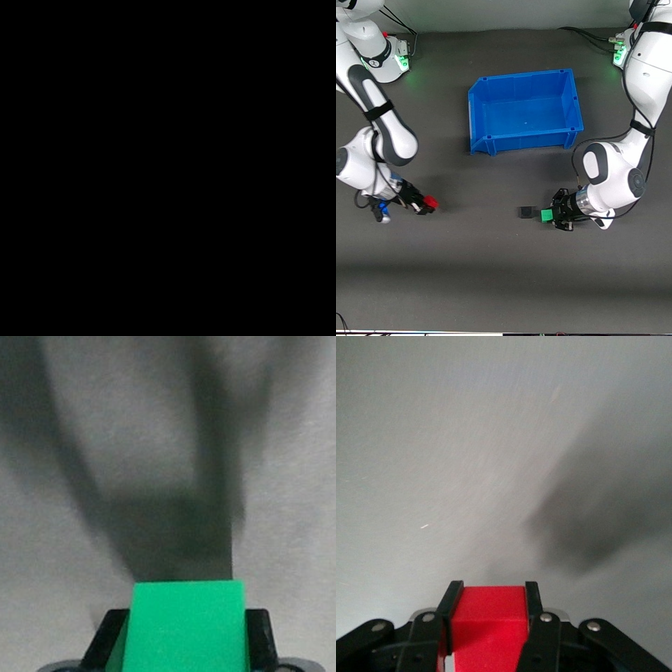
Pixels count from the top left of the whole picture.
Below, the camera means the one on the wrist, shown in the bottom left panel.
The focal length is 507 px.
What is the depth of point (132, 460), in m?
0.148
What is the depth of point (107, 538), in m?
0.169
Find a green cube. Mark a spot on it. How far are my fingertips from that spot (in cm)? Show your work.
Where the fingertips would meet: at (188, 659), depth ≈ 16.4 cm
Green cube: at (186, 658), depth ≈ 13.6 cm
Ahead = object depth - fingertip depth = 13.6 - 16.4 = -2.8 cm
Right of the fingertips ≈ 0.1 cm
Down from the fingertips ≈ -1.1 cm
Straight-line distance = √(ahead² + right² + down²) = √((-2.8)² + 0.1² + (-1.1)²) = 3.0 cm
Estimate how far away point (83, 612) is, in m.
0.196
